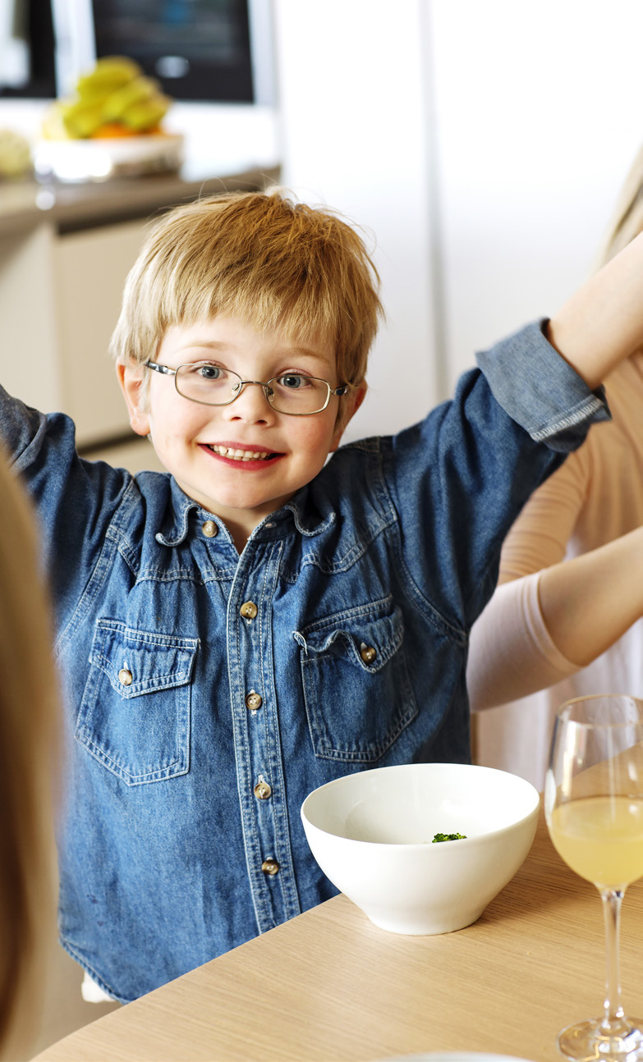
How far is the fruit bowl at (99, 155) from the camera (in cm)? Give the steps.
Edge pixels: (33, 162), (182, 155)
Physical size ≈ 38.8 cm
Apparent size = √((182 - 33)² + (162 - 155)²) = 149 px
Focal length ≈ 1230 px
Distance from the camera = focal length · physical size / apparent size = 1230 · 38.8 / 149 = 320.3 cm
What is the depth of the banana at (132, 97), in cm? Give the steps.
Edge pixels: (102, 113), (154, 80)
Physical size ≈ 16.0 cm
Apparent size = √((154 - 102)² + (113 - 80)²) = 62 px
Distance from the camera = focal length · physical size / apparent size = 1230 · 16.0 / 62 = 317.4 cm
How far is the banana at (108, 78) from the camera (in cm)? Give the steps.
Edge pixels: (77, 93), (132, 60)
Physical size ≈ 16.9 cm
Apparent size = √((132 - 77)² + (93 - 60)²) = 64 px
Distance from the camera = focal length · physical size / apparent size = 1230 · 16.9 / 64 = 324.8 cm
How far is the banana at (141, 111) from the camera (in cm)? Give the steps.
Edge pixels: (120, 119), (169, 104)
Physical size ≈ 13.6 cm
Apparent size = √((169 - 120)² + (119 - 104)²) = 51 px
Distance from the camera = focal length · physical size / apparent size = 1230 · 13.6 / 51 = 328.0 cm
